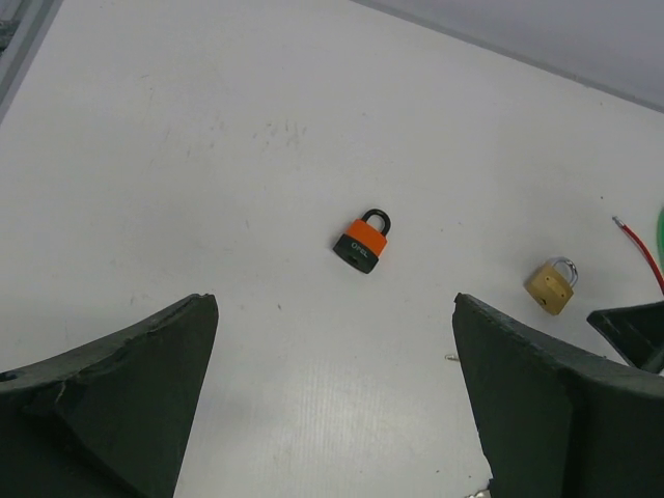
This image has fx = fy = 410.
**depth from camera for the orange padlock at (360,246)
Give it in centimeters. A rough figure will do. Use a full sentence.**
From the viewpoint of this photo, the orange padlock at (360,246) is 41cm away.

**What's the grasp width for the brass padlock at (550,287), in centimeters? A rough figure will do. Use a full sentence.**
The brass padlock at (550,287) measures 5cm across.

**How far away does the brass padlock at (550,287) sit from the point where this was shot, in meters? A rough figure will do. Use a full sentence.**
From the viewpoint of this photo, the brass padlock at (550,287) is 0.47m away.

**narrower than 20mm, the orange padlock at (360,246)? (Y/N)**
N

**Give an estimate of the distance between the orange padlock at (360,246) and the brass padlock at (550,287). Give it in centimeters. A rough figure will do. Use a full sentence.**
distance from the orange padlock at (360,246) to the brass padlock at (550,287) is roughly 23cm

